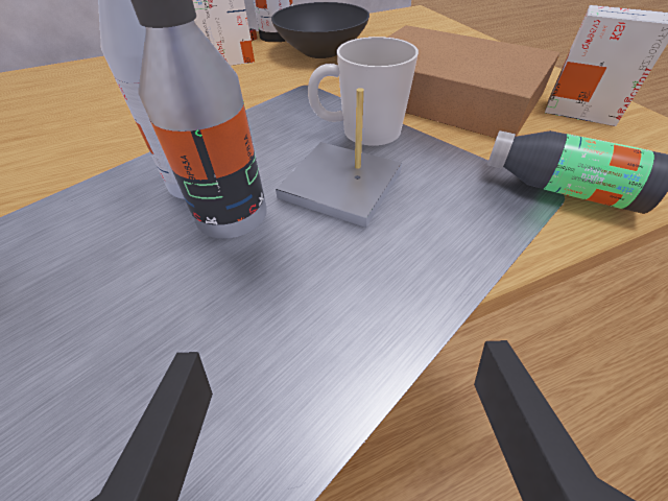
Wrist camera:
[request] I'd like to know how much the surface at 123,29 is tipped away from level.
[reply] 67 degrees
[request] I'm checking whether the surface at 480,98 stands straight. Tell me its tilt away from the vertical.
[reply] 0 degrees
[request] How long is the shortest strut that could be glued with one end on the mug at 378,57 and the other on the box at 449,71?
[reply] 23 mm
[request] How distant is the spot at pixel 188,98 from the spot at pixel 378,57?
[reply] 232 mm
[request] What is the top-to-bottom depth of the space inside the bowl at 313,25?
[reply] 44 mm
